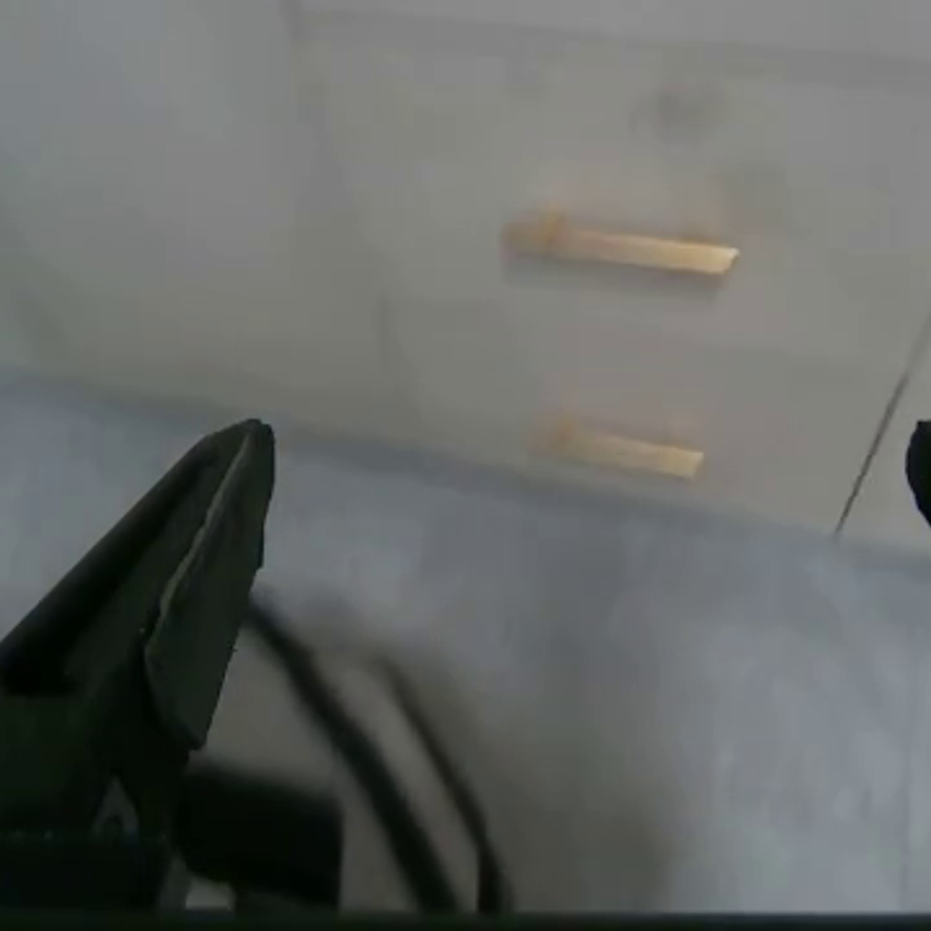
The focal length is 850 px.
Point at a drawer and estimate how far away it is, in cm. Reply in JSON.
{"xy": [513, 373], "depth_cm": 71.3}
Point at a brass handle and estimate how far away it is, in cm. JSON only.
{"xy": [546, 236], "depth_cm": 57.5}
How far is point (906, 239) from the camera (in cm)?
51.4
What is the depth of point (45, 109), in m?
0.591
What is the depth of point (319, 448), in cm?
96.6
